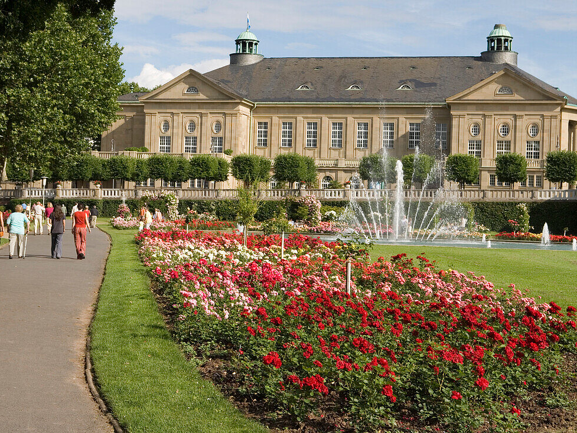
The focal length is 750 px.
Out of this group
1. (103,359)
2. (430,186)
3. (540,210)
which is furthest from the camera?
(430,186)

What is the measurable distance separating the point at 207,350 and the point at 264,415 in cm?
234

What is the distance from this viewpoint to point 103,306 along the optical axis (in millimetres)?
12695

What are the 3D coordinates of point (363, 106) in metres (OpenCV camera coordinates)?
(6.80, -10.01, 67.96)

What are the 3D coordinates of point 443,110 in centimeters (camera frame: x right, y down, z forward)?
(1378, -943, 6654)

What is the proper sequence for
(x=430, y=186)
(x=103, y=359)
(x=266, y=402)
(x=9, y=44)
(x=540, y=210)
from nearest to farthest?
(x=266, y=402)
(x=103, y=359)
(x=9, y=44)
(x=540, y=210)
(x=430, y=186)

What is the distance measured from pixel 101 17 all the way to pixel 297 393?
38796 millimetres

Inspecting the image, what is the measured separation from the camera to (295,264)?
16032 millimetres

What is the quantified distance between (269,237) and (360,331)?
1314 centimetres

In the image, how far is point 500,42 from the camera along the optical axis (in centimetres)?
7262

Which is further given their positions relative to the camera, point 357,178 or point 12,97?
point 357,178

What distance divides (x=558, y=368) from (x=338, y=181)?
5709cm

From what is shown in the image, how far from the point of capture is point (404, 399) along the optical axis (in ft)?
23.9

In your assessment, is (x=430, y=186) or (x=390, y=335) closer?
(x=390, y=335)

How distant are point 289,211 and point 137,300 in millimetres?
33757

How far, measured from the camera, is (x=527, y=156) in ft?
210

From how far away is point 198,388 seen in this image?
8.01 meters

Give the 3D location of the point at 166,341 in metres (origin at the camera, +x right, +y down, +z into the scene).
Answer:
(-1.62, 1.67, 9.97)

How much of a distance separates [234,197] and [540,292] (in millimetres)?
35552

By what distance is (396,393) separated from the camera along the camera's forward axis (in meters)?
7.48

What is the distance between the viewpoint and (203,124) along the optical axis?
67979mm

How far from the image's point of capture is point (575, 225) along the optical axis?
147ft

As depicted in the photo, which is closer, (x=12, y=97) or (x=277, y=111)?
(x=12, y=97)
